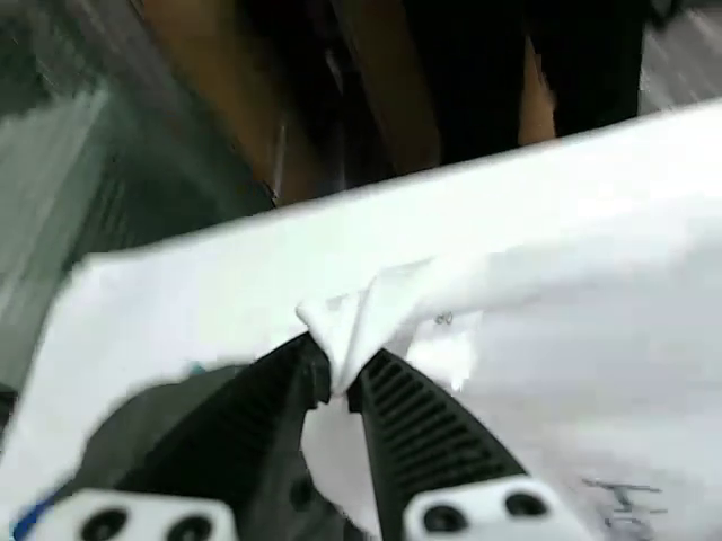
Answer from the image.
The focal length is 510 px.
1. dist the point at (102, 396) to the point at (434, 470) (millimeters)? Return JSON.
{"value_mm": 465}
2. Please tell me whether the point at (248, 386) or the point at (102, 396) is farther from the camera. Return JSON.
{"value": "point at (102, 396)"}
3. What's the range from the camera to the point at (305, 357) (millimeters)? Return JSON.
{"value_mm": 120}
4. How far back from the lens is the point at (80, 338) (millimeters)? Return JSON.
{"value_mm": 512}
5. Depth estimate for the point at (72, 358), please. Use millimeters. Return JSON.
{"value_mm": 501}
